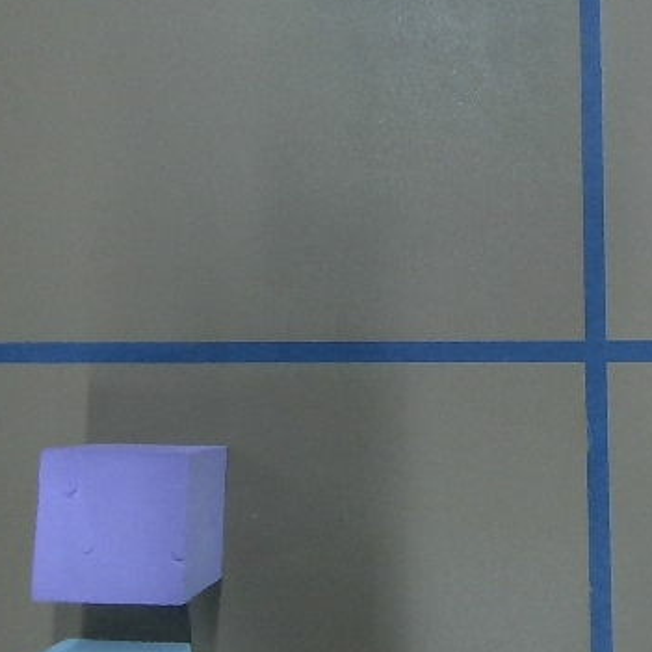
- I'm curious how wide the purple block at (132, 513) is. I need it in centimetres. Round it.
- ~8 centimetres
